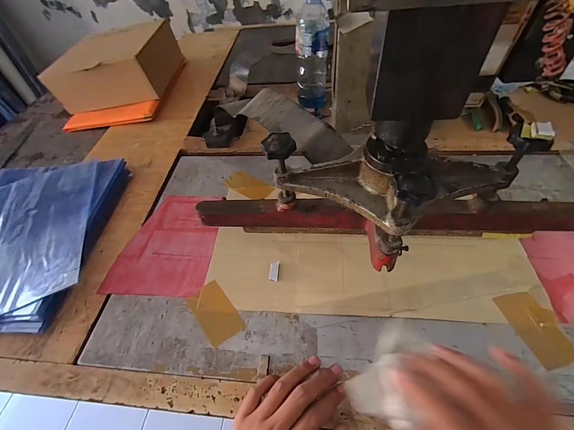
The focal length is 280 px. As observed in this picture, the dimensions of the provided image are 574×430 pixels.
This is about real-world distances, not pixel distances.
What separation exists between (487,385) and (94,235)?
54.4 cm

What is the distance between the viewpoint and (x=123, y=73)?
65.6cm

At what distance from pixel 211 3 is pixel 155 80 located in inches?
41.85

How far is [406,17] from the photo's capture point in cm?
16.8

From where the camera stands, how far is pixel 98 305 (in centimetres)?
39.8

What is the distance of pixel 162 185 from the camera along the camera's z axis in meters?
0.541

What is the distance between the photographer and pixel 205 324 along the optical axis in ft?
1.195

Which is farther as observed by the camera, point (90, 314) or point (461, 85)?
point (90, 314)

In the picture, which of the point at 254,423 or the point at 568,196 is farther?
the point at 568,196

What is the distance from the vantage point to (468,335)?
329 mm

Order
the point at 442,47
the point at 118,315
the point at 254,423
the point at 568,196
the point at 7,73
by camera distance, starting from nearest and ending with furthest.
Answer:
the point at 442,47 < the point at 254,423 < the point at 118,315 < the point at 568,196 < the point at 7,73

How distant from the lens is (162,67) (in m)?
0.739

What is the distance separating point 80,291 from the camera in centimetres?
41.3

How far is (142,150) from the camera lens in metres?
0.623

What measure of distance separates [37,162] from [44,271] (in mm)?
387

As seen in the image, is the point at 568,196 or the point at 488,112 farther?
the point at 488,112

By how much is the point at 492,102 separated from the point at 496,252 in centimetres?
37.0

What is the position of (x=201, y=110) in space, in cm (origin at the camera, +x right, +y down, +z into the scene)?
(-21.8, -26.7, 70.4)

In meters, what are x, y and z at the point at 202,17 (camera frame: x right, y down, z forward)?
(-0.452, -1.058, 1.478)

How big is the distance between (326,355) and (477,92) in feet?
1.622

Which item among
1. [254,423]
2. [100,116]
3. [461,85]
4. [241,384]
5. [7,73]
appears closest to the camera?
[461,85]

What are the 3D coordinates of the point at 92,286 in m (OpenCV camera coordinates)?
(-0.295, 0.108, 0.419)
